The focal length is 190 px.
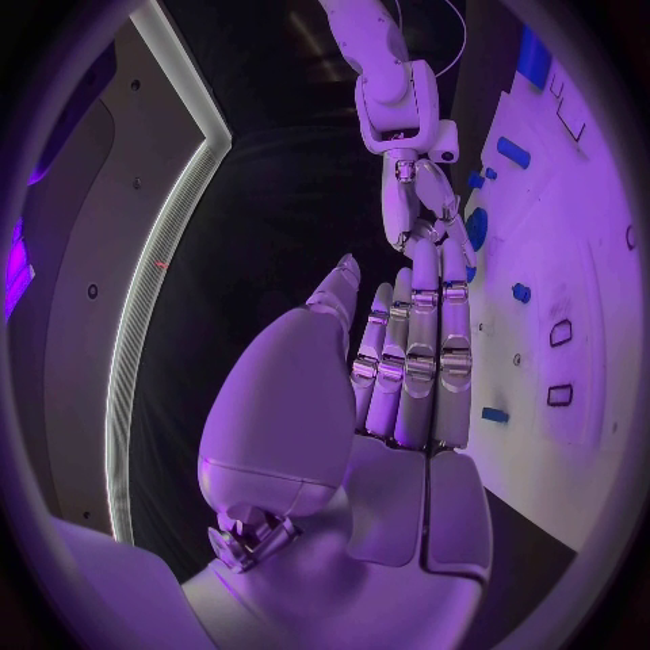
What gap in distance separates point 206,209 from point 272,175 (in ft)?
1.894

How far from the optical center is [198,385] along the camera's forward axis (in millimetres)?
940

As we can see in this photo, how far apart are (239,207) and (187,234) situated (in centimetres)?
50.8

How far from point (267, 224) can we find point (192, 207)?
2.511ft

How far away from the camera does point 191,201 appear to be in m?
1.085

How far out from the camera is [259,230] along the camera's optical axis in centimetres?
100.3

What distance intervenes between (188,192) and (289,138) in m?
0.842

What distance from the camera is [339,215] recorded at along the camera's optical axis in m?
0.924

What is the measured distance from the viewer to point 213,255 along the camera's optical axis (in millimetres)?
1048

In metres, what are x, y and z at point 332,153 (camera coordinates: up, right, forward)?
(0.847, 0.025, 0.939)

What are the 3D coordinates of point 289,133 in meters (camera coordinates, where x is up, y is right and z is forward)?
(1.087, -0.274, 1.005)

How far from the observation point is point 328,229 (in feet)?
3.048

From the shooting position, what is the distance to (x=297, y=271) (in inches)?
36.99

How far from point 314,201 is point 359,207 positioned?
0.255 meters

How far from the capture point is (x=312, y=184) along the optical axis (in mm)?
960

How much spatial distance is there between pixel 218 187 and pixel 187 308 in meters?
0.765

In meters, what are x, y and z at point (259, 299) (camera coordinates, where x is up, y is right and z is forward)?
(0.117, -0.374, 0.958)

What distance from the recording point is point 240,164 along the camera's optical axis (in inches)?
42.74
